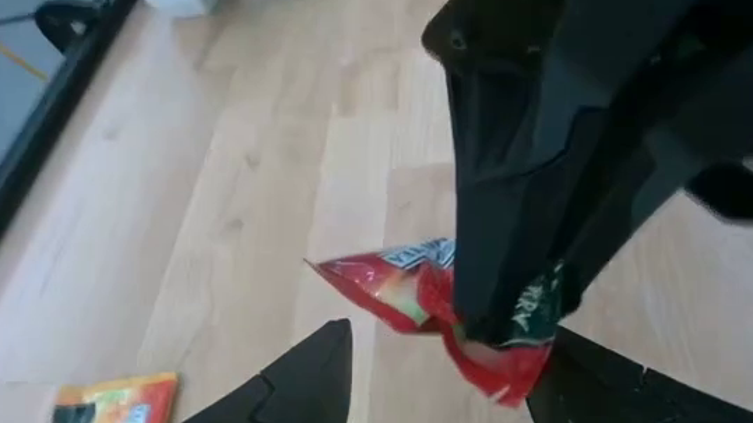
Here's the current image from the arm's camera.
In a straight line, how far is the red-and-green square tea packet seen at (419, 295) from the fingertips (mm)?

10

